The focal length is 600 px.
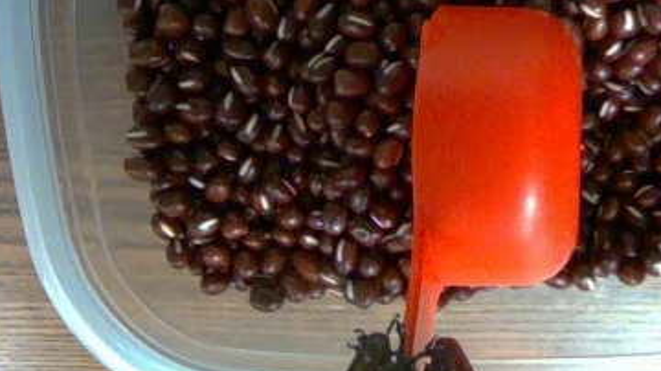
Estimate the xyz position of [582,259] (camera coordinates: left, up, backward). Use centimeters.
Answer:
(-6.1, -1.8, -13.7)

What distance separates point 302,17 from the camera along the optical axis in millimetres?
126

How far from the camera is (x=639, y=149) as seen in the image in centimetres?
12.5

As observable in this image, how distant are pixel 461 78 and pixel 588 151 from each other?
1.86 inches

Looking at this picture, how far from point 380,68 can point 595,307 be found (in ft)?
0.35

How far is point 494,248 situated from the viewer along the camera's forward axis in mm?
100

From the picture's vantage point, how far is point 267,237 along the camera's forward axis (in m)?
0.14

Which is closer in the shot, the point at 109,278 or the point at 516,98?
the point at 516,98

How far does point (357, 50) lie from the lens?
0.13m

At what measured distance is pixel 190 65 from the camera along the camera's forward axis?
13.2 centimetres

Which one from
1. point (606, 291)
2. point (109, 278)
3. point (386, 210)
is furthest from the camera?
point (109, 278)

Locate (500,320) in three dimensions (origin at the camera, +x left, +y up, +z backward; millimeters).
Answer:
(-53, -42, -183)

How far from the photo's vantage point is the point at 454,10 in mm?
110

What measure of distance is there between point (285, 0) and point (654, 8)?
0.257ft

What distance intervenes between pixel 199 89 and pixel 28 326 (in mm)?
133

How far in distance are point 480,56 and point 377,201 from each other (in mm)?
44

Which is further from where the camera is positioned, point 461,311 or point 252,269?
point 461,311

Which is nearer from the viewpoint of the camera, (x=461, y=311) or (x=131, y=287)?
(x=461, y=311)

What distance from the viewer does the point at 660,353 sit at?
6.85 inches

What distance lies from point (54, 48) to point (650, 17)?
0.393 feet

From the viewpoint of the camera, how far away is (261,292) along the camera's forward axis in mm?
141

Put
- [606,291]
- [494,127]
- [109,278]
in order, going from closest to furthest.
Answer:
1. [494,127]
2. [606,291]
3. [109,278]

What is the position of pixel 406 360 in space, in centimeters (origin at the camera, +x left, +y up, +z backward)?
(-1.1, -2.4, -8.3)
